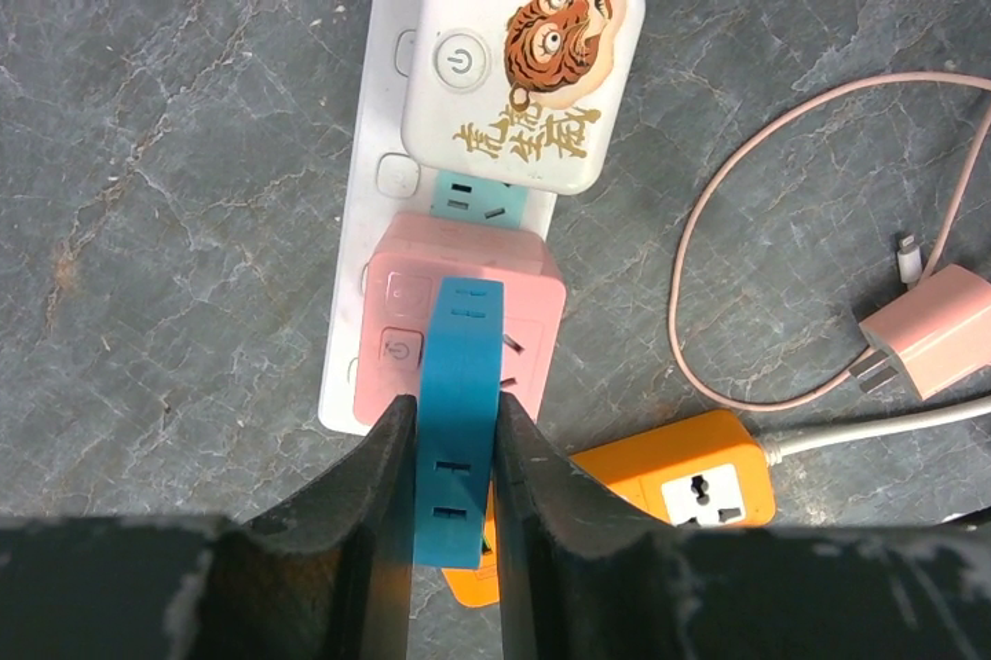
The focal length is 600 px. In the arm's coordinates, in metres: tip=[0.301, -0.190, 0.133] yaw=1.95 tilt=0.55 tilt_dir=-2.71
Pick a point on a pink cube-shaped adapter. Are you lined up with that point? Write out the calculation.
Pink cube-shaped adapter: pixel (430, 248)
Where the gripper would land: (454, 406)
Gap right in the image ≈ -0.009 m
Gap up in the image ≈ 0.031 m
Image right, in the arm's axes = (cos(yaw), sin(yaw)) = (cos(1.95), sin(1.95)) = (-0.370, 0.929)
Image up, in the arm's axes = (-sin(yaw), cos(yaw)) = (-0.929, -0.370)
Move = gap right · image right + gap up · image up = -0.009 · (-0.370, 0.929) + 0.031 · (-0.929, -0.370) = (-0.025, -0.020) m
Target = tip + move = (0.301, -0.190) + (-0.025, -0.020) = (0.276, -0.210) m
Distance to move = √((-0.025)² + (-0.020)²) = 0.032 m
Lined up (within 0.02 m)? 0.032 ≥ 0.02, so no
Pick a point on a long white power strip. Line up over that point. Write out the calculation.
Long white power strip: pixel (390, 182)
Where the gripper would land: (454, 406)
Gap right in the image ≈ -0.028 m
Gap up in the image ≈ 0.047 m
Image right, in the arm's axes = (cos(yaw), sin(yaw)) = (cos(1.95), sin(1.95)) = (-0.370, 0.929)
Image up, in the arm's axes = (-sin(yaw), cos(yaw)) = (-0.929, -0.370)
Move = gap right · image right + gap up · image up = -0.028 · (-0.370, 0.929) + 0.047 · (-0.929, -0.370) = (-0.033, -0.043) m
Target = tip + move = (0.301, -0.190) + (-0.033, -0.043) = (0.268, -0.233) m
Distance to move = √((-0.033)² + (-0.043)²) = 0.054 m
Lined up to begin with (within 0.02 m)? 0.054 ≥ 0.02, so no
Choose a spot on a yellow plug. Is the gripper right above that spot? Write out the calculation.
Yellow plug: pixel (686, 468)
Where the gripper would land: (454, 406)
Gap right in the image ≈ 0.098 m
Gap up in the image ≈ -0.079 m
Image right, in the arm's axes = (cos(yaw), sin(yaw)) = (cos(1.95), sin(1.95)) = (-0.370, 0.929)
Image up, in the arm's axes = (-sin(yaw), cos(yaw)) = (-0.929, -0.370)
Move = gap right · image right + gap up · image up = 0.098 · (-0.370, 0.929) + (-0.079) · (-0.929, -0.370) = (0.037, 0.120) m
Target = tip + move = (0.301, -0.190) + (0.037, 0.120) = (0.338, -0.070) m
Distance to move = √(0.037² + 0.120²) = 0.126 m
Lined up (within 0.02 m)? 0.126 ≥ 0.02, so no
